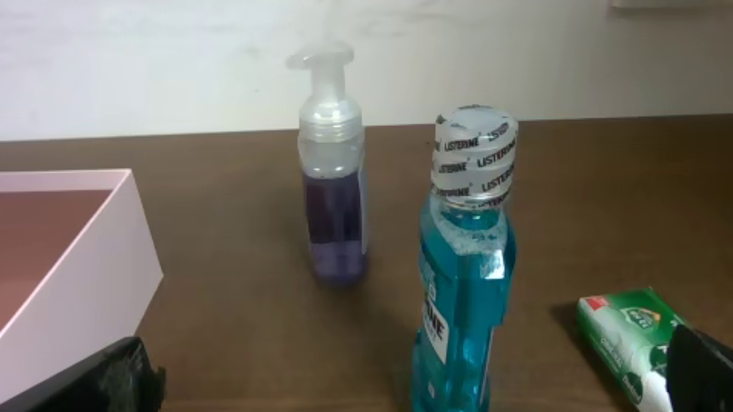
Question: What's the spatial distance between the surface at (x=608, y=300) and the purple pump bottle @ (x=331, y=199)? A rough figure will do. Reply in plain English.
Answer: A straight line from the surface at (x=608, y=300) to the purple pump bottle @ (x=331, y=199) would be 0.19 meters long.

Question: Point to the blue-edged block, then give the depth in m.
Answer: I don't see the blue-edged block anywhere in the frame.

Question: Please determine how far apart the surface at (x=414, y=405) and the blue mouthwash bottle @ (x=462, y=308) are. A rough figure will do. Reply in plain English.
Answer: From the surface at (x=414, y=405) to the blue mouthwash bottle @ (x=462, y=308) it is 0.10 meters.

